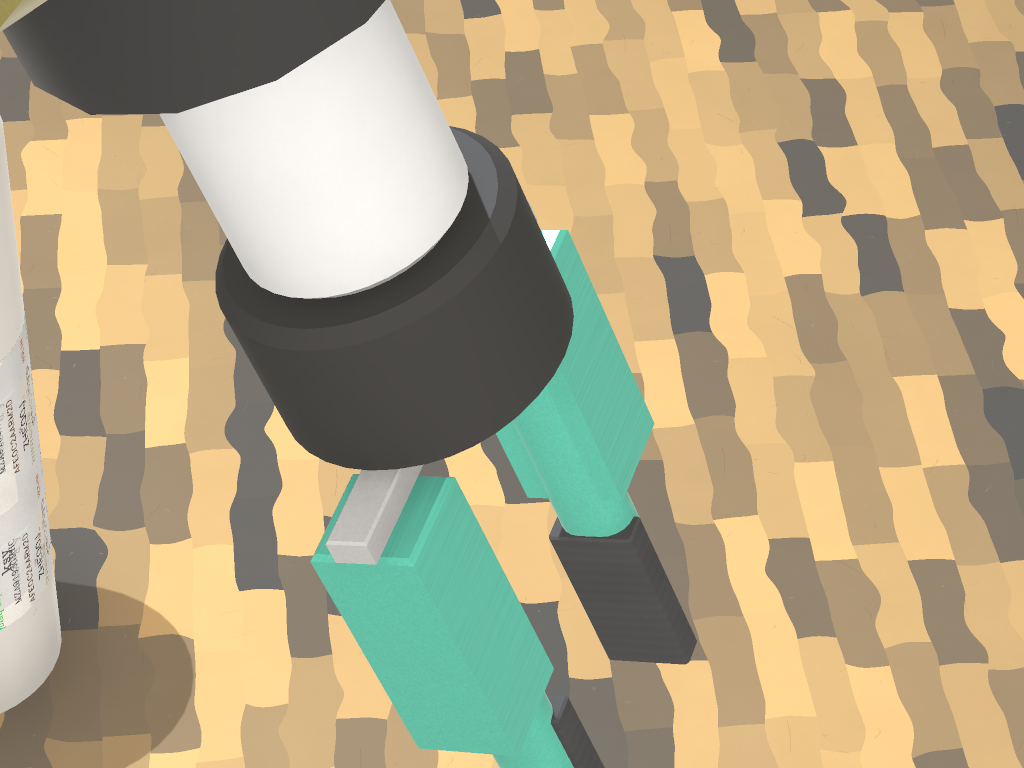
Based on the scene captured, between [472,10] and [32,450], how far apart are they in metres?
0.501

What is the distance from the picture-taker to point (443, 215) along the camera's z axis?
0.529m

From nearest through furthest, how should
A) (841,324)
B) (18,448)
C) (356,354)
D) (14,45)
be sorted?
1. (14,45)
2. (356,354)
3. (18,448)
4. (841,324)

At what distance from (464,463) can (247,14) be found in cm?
78.9

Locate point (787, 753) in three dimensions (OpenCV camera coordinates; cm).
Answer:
(10.1, 13.6, 112.7)

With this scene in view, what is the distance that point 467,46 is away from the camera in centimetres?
150.0

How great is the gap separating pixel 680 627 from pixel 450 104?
0.837 meters

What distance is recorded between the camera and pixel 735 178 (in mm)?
1414

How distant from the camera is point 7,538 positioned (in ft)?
3.598

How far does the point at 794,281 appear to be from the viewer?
1.353 metres

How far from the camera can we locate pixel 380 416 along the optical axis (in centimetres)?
53.9

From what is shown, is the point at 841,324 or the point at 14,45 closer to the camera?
the point at 14,45

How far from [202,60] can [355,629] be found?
132 millimetres

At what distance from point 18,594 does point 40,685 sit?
5.1cm

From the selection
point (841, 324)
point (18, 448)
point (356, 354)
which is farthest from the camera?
point (841, 324)

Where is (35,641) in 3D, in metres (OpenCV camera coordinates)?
(-0.176, 0.095, 1.137)

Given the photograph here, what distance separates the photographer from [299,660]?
1163 mm

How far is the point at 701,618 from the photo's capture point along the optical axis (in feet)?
3.882

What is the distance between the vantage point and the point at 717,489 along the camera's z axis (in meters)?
1.243

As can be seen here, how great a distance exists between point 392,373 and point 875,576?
69.5cm

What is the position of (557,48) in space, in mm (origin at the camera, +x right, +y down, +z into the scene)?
(22, -164, 1499)

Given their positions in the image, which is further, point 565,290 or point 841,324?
point 841,324
